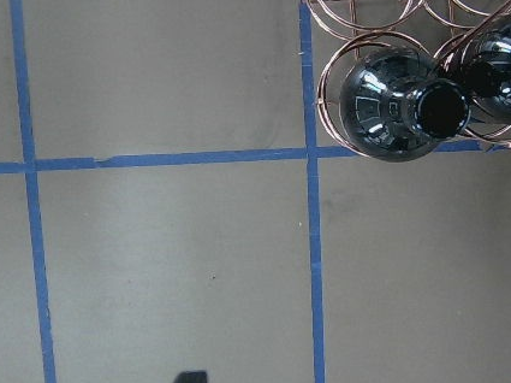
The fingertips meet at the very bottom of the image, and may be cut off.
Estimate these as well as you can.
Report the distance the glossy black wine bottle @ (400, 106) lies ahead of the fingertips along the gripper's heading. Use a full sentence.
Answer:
In the gripper's forward direction, the gap from the tips to the glossy black wine bottle @ (400, 106) measures 12.9 cm.
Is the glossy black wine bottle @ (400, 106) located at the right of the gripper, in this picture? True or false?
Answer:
true
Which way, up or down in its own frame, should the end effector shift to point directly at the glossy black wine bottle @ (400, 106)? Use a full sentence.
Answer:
In the gripper frame, the vertical direction toward the glossy black wine bottle @ (400, 106) is up.
